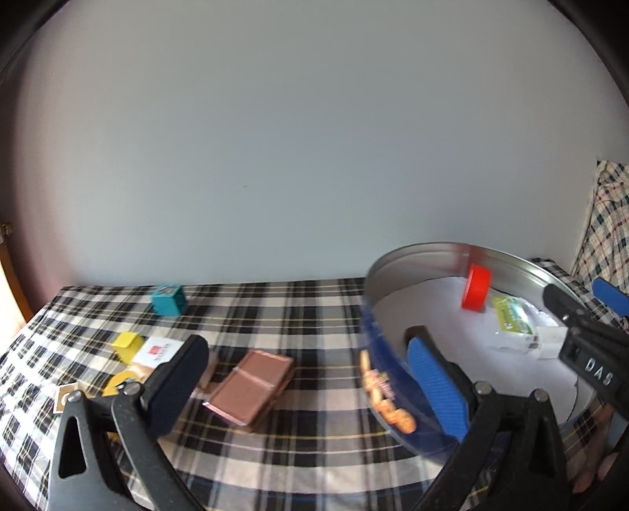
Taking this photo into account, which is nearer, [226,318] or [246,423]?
[246,423]

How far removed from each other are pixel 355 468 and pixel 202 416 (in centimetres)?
12.3

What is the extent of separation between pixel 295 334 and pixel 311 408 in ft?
0.300

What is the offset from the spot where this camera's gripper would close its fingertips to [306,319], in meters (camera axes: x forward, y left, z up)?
(0.134, 0.001, -0.022)

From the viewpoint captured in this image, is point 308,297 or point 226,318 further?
point 308,297

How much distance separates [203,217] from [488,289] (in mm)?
373

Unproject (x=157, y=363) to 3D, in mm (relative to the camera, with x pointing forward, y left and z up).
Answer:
(172, 134, -84)

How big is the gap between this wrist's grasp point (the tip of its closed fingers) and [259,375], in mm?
78

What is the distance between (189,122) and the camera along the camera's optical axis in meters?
0.257

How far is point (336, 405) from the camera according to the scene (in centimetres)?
16.4

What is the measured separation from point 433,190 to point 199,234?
13.60 inches

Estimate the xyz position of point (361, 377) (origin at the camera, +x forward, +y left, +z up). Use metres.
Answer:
(0.188, -0.046, -0.093)

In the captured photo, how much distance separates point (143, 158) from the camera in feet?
0.898

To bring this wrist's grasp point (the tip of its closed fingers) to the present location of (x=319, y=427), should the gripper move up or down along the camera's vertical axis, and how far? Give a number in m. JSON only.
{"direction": "down", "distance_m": 0.081}

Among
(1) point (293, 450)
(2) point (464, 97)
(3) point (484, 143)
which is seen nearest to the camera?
(1) point (293, 450)

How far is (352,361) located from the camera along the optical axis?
206mm

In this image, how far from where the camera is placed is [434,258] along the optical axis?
284 millimetres

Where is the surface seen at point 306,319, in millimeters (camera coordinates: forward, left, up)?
(265, 1, -57)

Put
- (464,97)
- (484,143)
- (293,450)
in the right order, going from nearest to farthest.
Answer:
1. (293,450)
2. (464,97)
3. (484,143)

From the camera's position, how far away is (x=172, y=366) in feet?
0.242

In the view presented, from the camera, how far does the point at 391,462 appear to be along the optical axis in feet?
0.377

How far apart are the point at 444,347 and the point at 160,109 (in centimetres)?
46.6

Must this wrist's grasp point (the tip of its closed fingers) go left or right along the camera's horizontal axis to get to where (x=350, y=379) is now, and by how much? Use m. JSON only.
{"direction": "right", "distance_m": 0.037}

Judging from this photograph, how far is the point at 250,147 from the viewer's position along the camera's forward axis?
27.7cm

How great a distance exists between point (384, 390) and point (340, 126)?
0.289m

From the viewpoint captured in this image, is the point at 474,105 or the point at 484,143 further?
the point at 484,143

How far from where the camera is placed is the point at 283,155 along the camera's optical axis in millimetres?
283
